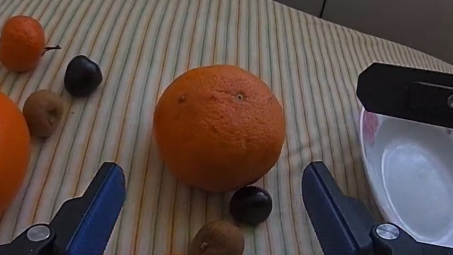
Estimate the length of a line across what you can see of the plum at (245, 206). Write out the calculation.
Actual size ≈ 2.5 cm
Endpoints: (228, 206), (272, 206)
Size in pixels = 272 - 228 = 44 px
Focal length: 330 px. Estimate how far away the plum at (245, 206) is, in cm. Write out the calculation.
Depth = focal length × actual size / size in pixels = 330 × 2.5 / 44 = 18.8 cm
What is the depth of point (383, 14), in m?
0.51
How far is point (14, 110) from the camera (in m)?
0.14
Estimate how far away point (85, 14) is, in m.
0.26
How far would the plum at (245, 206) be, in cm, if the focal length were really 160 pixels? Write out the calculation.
Depth = focal length × actual size / size in pixels = 160 × 2.5 / 44 = 9.1 cm
